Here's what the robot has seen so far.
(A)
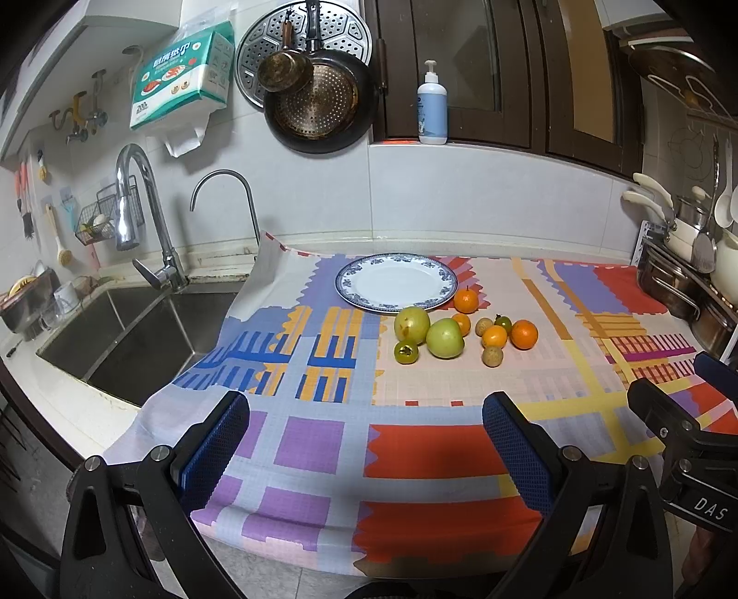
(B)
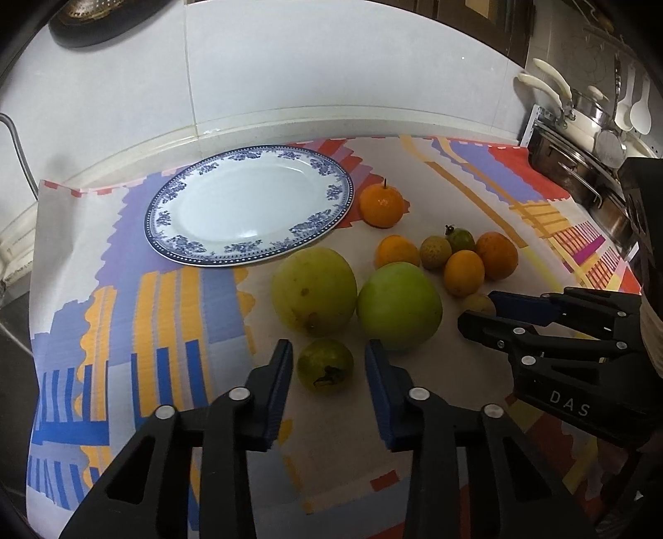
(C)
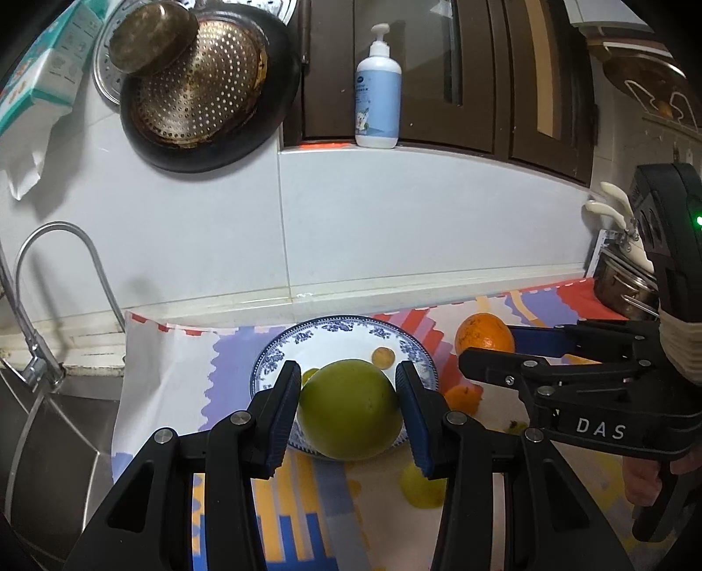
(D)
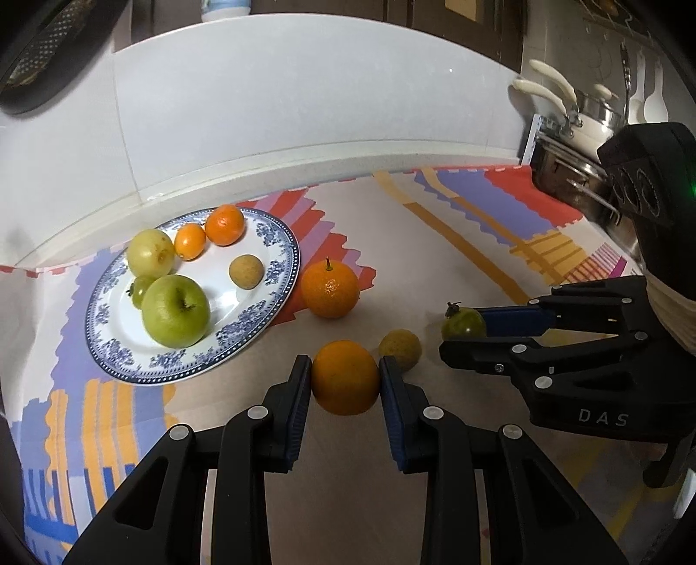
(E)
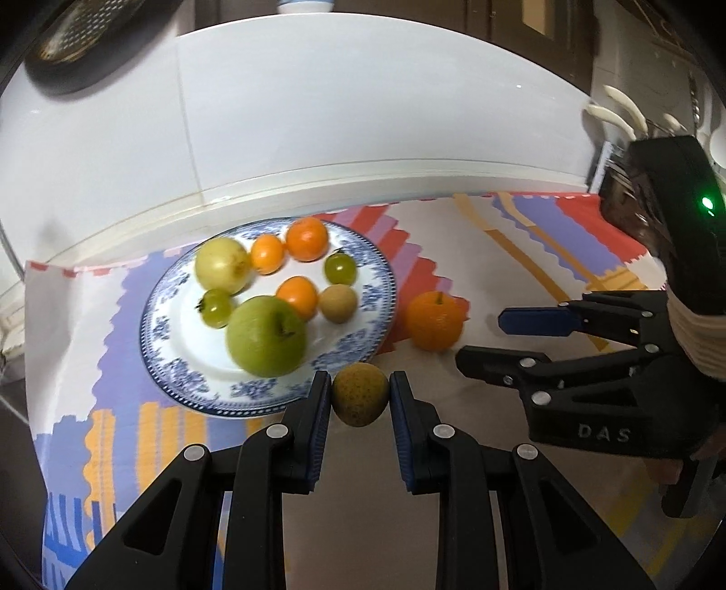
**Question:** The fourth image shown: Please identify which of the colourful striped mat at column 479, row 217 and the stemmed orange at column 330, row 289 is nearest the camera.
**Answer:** The stemmed orange

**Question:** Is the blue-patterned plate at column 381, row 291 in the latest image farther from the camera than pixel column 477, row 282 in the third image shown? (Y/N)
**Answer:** N

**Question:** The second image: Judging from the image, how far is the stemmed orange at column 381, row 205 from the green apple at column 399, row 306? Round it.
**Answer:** 4 inches

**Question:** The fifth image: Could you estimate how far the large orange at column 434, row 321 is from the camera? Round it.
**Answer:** 7 inches

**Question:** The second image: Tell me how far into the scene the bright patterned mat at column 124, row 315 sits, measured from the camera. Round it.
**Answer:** 6 inches

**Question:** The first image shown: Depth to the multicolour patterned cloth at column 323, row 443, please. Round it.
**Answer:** 10 inches

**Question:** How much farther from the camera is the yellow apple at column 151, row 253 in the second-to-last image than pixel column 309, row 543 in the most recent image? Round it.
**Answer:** 3 inches

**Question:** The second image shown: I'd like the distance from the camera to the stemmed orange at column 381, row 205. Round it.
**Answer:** 8 inches

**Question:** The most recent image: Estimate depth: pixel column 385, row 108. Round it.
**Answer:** 10 inches

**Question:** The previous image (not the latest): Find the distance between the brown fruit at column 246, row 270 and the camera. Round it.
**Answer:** 8 inches

